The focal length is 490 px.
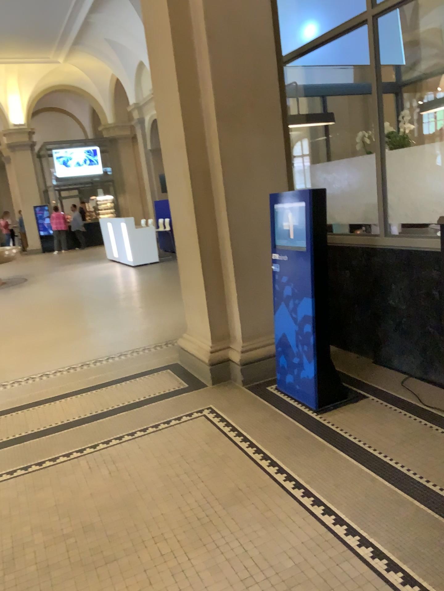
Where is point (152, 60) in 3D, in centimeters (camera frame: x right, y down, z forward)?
(-53, -176, 371)

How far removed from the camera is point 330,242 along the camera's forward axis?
417cm

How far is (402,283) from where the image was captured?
11.5 ft

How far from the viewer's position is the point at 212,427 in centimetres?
314

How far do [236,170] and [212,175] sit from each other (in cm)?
17

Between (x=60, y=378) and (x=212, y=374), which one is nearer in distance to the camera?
(x=212, y=374)

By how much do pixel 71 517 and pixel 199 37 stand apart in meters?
3.15

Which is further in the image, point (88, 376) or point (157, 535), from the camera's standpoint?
point (88, 376)

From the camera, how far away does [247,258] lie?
376 centimetres

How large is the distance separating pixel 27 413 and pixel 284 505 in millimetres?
2241

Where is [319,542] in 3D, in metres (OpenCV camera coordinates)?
(0.39, 1.02, 2.02)

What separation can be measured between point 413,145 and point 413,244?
656 mm

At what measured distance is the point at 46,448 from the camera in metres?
3.13

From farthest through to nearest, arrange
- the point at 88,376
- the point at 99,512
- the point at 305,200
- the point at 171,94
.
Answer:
1. the point at 88,376
2. the point at 171,94
3. the point at 305,200
4. the point at 99,512

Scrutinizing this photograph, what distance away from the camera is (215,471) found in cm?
263

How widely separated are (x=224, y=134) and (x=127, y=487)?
2404mm

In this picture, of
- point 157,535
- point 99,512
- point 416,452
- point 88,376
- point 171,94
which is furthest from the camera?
point 88,376

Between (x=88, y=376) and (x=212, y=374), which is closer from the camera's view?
(x=212, y=374)

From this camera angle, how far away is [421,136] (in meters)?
3.67

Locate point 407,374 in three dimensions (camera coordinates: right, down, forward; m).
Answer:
(1.33, 0.58, 3.57)

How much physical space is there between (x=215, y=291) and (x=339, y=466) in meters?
1.72

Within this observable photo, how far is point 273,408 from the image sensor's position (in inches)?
130

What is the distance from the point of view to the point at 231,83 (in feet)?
11.5
